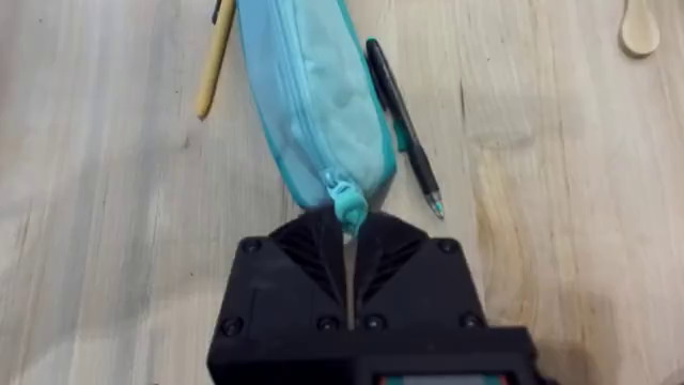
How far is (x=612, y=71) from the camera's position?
281 millimetres

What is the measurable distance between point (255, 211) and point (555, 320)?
0.693ft

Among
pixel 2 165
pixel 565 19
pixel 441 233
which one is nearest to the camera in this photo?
pixel 441 233

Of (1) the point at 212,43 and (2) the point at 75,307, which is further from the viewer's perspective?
(1) the point at 212,43

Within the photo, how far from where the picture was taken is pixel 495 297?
9.93 inches

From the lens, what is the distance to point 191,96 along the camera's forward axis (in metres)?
0.312

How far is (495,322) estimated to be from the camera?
0.249m

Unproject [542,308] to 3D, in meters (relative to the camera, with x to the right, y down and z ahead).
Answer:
(0.124, 0.077, 0.248)

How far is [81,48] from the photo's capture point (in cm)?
33.5

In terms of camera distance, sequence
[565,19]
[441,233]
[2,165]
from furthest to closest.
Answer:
[2,165] > [565,19] > [441,233]

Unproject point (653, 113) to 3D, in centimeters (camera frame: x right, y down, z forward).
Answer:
(21.3, -5.1, 27.1)

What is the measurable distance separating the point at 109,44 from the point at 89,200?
0.137 meters

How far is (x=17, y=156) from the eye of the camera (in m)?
0.316

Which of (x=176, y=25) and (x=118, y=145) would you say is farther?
(x=176, y=25)

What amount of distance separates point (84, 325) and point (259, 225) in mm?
142

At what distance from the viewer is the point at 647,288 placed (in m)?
0.244

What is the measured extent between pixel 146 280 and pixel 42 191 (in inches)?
4.63

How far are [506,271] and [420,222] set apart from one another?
2.47 inches

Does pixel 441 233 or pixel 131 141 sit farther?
pixel 131 141

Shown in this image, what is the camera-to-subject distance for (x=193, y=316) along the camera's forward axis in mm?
270

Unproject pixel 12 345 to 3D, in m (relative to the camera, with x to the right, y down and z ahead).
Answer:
(-0.239, 0.114, 0.279)

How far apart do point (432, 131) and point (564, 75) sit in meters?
0.105

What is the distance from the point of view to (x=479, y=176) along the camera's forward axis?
0.272 m
